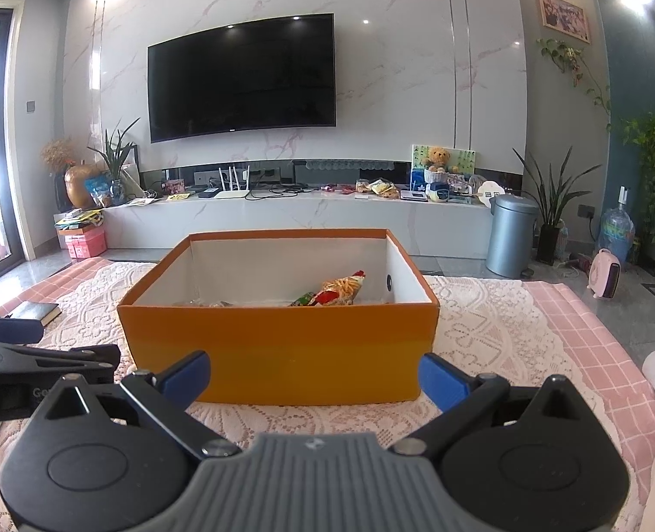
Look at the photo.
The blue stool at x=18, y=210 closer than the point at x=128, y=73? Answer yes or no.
Not visible.
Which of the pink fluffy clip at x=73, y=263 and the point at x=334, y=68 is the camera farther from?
Can't see any pink fluffy clip.
